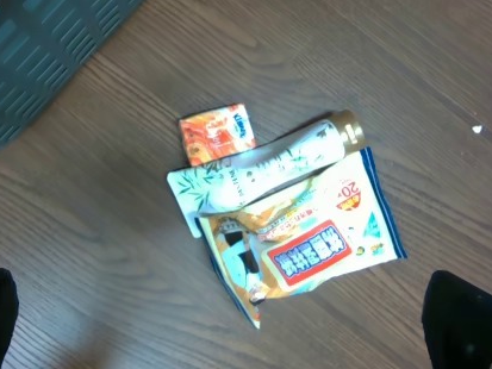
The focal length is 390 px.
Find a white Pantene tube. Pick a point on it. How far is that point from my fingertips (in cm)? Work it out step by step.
Where the fingertips would meet: at (211, 293), depth ≈ 9.5 cm
White Pantene tube: at (215, 186), depth ≈ 41.1 cm
Ahead = object depth − fingertip depth = 41.1 − 9.5 = 31.6 cm
Right of the fingertips ≈ 0.1 cm
Down from the fingertips ≈ -0.2 cm
Straight-line distance = √(ahead² + right² + down²) = √(31.6² + 0.1² + (-0.2)²) = 31.6 cm
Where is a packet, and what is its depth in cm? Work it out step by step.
Pixel: (315, 232)
Edge pixels: (219, 276), (387, 205)
Span in pixels = √((387 − 219)² + (276 − 205)²) = 182 px
Physical span ≈ 20.3 cm
Distance = focal length × physical span / span in pixels = 390 × 20.3 / 182 = 43.5 cm
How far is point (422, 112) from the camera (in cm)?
46.8
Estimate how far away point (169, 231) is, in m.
0.438
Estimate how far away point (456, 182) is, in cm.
46.9
